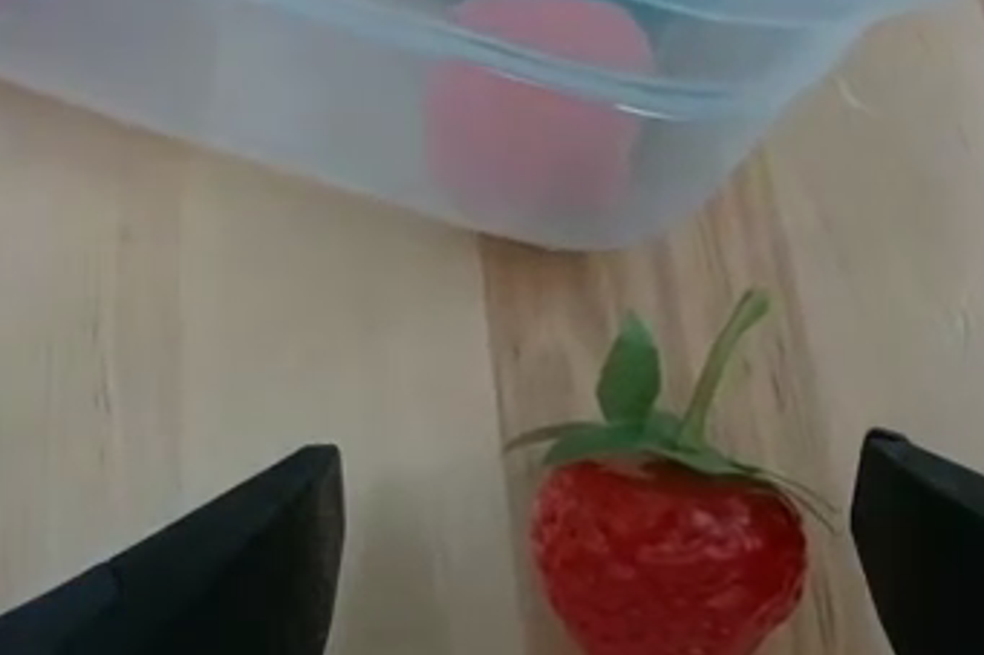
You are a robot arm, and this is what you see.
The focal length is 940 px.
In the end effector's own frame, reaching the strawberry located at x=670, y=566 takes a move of 0.01 meters to the right, 0.00 meters down and 0.01 meters back.
